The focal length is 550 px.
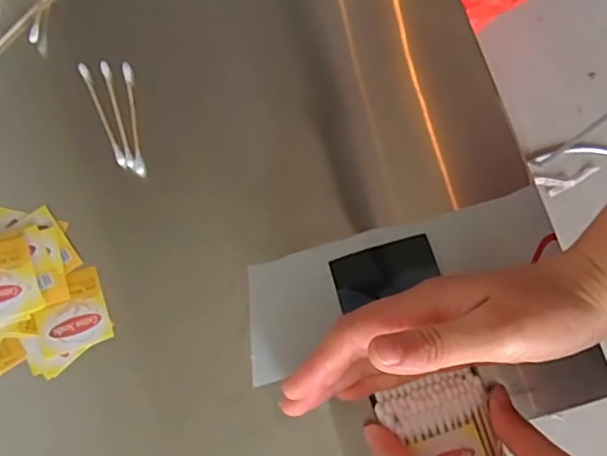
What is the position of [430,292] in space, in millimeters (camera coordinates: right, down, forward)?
(59, 30, 256)

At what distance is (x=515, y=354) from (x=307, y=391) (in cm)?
9.7

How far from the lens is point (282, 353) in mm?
307

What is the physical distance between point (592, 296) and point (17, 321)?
0.296m

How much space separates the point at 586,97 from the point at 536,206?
653mm

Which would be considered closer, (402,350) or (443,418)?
(402,350)

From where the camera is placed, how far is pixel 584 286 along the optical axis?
0.244 metres

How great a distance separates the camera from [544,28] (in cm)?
87.0

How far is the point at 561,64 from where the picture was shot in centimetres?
87.4

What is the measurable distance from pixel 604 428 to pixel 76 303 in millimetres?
798

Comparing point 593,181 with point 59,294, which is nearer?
point 59,294

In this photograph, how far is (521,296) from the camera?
23.7 centimetres

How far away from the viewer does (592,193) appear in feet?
2.685

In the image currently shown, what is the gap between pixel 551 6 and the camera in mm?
861

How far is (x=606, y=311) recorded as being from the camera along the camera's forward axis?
24.2 cm

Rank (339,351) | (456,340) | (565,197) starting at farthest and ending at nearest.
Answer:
(565,197)
(339,351)
(456,340)

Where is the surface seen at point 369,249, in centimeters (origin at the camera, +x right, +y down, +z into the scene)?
(3.8, 1.3, 31.9)

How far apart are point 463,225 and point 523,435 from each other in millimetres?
118

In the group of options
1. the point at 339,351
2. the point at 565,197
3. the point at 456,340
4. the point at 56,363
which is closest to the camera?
the point at 456,340

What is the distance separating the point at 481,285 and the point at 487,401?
83mm

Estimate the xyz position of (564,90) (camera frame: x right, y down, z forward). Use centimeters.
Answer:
(41.5, -21.8, 87.0)

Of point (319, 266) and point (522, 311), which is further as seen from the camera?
point (319, 266)

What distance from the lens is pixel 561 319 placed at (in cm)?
23.4
